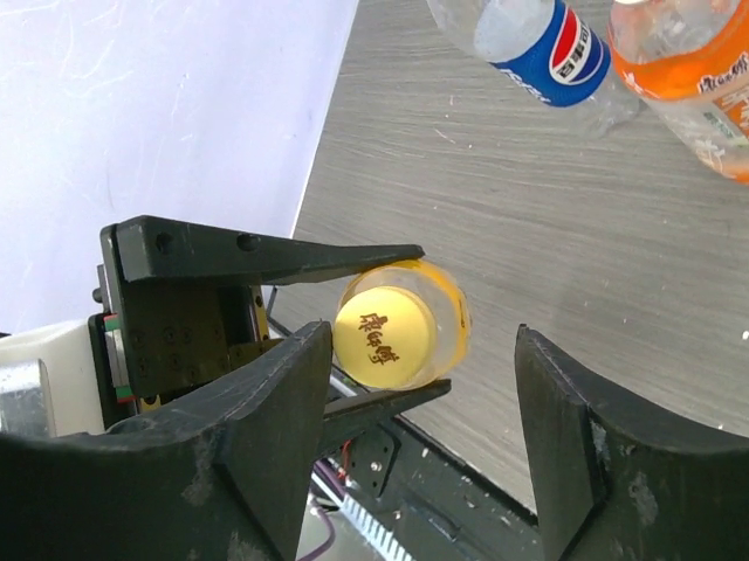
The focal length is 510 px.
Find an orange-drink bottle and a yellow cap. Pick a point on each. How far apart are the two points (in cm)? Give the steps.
Orange-drink bottle: at (708, 53), depth ≈ 20.0 cm
Yellow cap: at (385, 320), depth ≈ 16.2 cm
Gap across the image ≈ 16.2 cm
Depth gap = 20.0 - 16.2 = 3.8 cm
Total distance = √(gap across the image² + depth gap²) = √(16.2² + 3.8²) = 16.6 cm
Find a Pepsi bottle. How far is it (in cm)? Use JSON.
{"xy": [529, 35], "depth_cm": 29.9}
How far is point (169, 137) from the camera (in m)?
0.661
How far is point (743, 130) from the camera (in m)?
0.267
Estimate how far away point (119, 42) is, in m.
0.595
